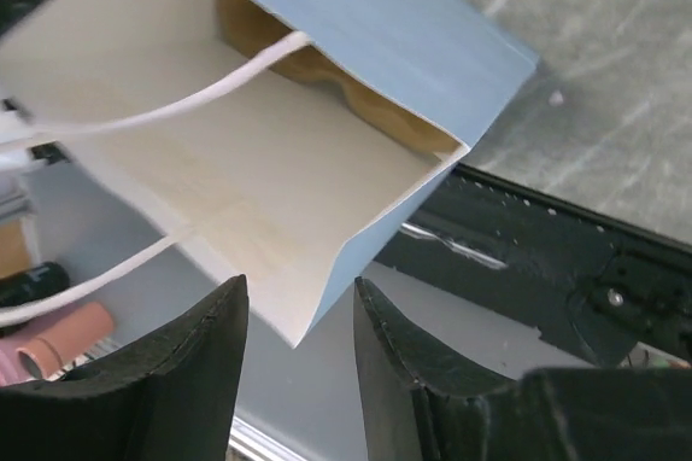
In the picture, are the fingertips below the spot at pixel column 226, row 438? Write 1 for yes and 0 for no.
0
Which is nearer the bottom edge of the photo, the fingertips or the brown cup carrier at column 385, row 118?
the fingertips
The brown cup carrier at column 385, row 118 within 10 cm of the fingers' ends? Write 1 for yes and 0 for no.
0
